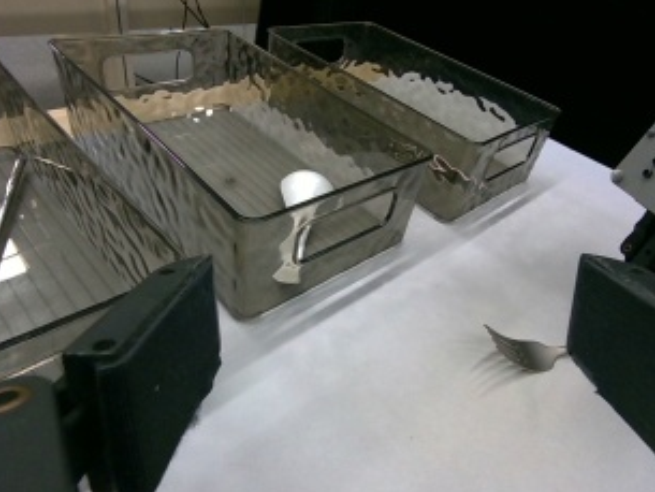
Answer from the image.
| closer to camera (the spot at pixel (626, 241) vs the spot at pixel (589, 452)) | The spot at pixel (589, 452). |
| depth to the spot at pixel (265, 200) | 37 cm. |
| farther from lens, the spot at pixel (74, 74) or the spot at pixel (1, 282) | The spot at pixel (74, 74). |
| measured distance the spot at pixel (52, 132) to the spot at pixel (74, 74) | 9 cm. |
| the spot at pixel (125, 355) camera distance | 7 cm. |
